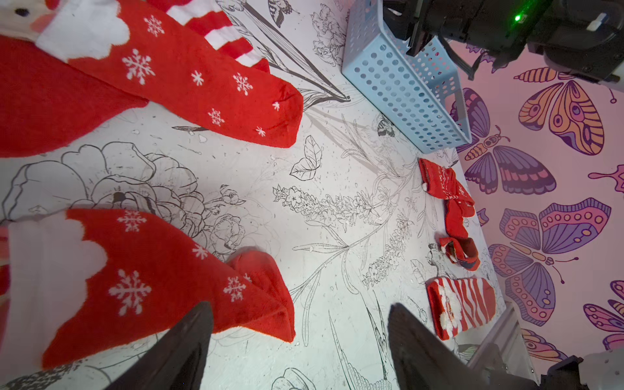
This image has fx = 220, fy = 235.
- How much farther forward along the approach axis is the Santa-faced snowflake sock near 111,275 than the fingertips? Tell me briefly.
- 3.0 cm in the pointing direction.
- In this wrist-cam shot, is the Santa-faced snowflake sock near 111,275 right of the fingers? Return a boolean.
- False
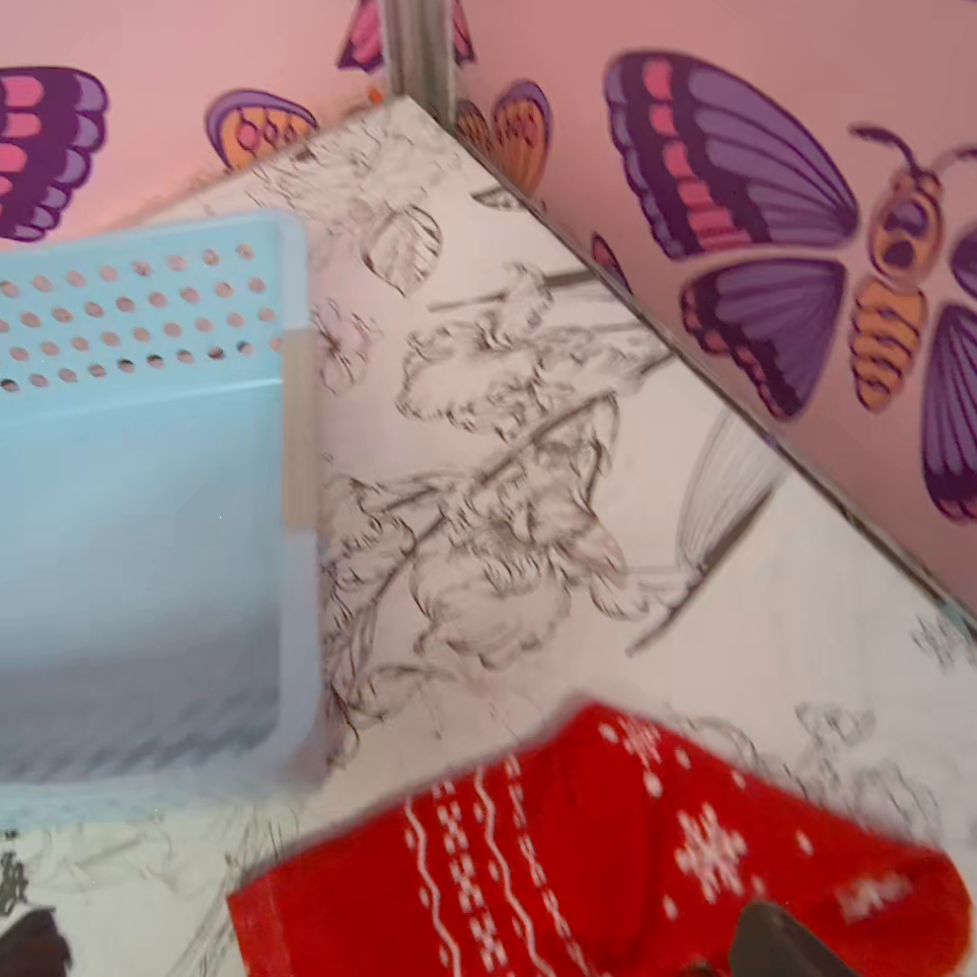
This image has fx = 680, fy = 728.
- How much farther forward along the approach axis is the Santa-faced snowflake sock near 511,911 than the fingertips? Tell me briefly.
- 8.9 cm in the pointing direction.
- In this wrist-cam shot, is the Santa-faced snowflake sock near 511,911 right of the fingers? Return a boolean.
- True
